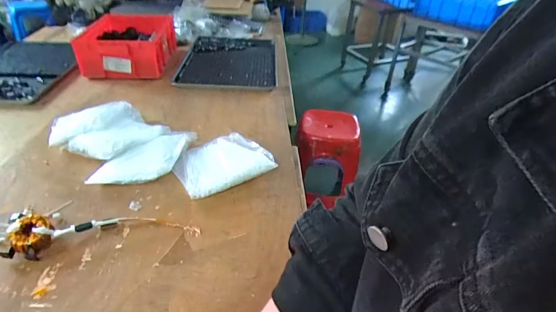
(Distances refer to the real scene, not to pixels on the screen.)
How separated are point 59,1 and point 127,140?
1256 mm

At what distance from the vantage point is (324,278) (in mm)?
318

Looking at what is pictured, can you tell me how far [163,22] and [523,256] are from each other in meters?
1.572

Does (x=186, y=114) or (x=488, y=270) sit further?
(x=186, y=114)

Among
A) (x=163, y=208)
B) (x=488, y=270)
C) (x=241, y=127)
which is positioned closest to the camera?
(x=488, y=270)

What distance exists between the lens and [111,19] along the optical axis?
1421 millimetres

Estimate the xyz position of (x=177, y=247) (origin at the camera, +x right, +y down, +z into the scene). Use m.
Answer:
(-0.198, 0.180, 0.673)

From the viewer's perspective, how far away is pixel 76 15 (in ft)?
5.892

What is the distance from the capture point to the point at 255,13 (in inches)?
81.72

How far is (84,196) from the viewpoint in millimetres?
765

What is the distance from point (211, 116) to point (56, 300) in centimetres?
61.2

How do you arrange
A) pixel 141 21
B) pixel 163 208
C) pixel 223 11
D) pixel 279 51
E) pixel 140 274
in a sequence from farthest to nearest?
pixel 223 11
pixel 279 51
pixel 141 21
pixel 163 208
pixel 140 274

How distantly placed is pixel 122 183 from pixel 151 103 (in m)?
0.392

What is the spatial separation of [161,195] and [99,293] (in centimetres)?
25.1

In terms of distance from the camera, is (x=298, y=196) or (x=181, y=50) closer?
(x=298, y=196)

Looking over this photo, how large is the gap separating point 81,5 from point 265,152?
1479 millimetres

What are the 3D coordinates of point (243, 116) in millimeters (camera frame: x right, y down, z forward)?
(-108, -125, 1078)

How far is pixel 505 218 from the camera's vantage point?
0.491ft

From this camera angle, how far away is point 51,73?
4.186ft

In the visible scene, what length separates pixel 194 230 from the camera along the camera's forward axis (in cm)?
70.7

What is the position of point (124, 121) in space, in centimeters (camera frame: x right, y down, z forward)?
(-43.7, -9.9, 97.6)

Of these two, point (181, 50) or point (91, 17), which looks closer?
point (181, 50)

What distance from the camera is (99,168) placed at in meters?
0.813
